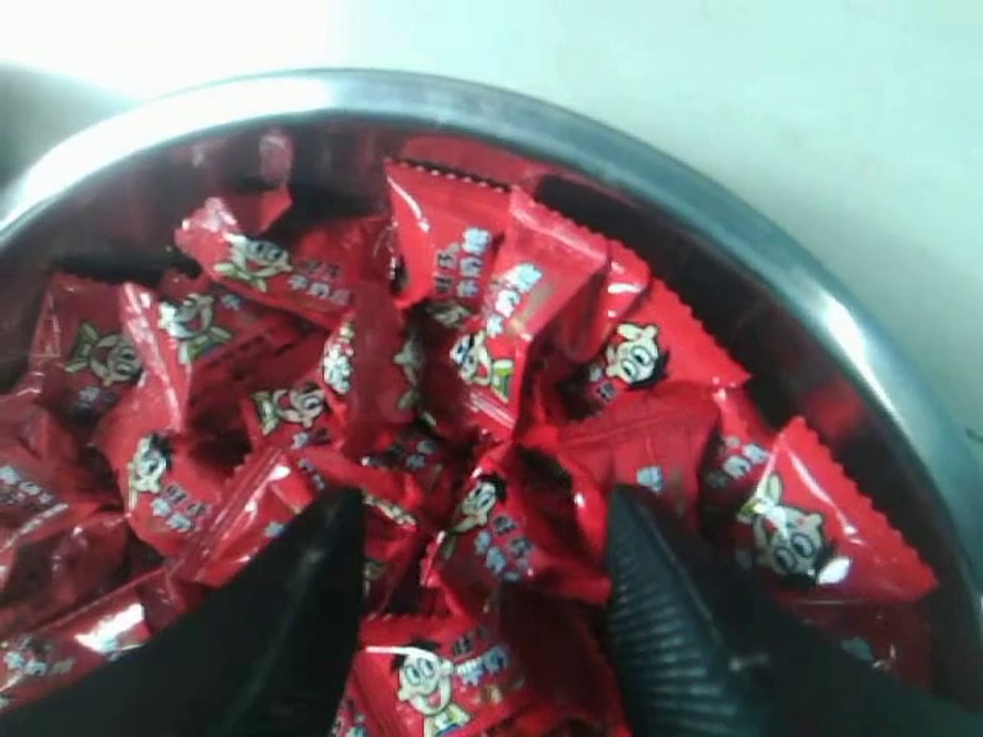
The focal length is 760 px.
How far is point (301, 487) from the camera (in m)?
0.139
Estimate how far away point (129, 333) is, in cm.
14.7
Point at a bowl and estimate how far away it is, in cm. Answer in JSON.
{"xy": [97, 208], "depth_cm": 14.2}
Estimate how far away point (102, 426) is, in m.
0.163
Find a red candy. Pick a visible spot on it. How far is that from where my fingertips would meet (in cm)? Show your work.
Where the fingertips would meet: pixel (485, 537), depth ~ 12.0 cm
Red candy: pixel (810, 533), depth ~ 11.9 cm
Ahead = object depth - fingertip depth = 11.9 - 12.0 = -0.1 cm
Right of the fingertips ~ 5.1 cm
Down from the fingertips ~ -0.1 cm
Total distance = sqrt(ahead**2 + right**2 + down**2) = sqrt((-0.1)**2 + 5.1**2 + (-0.1)**2) = 5.1 cm
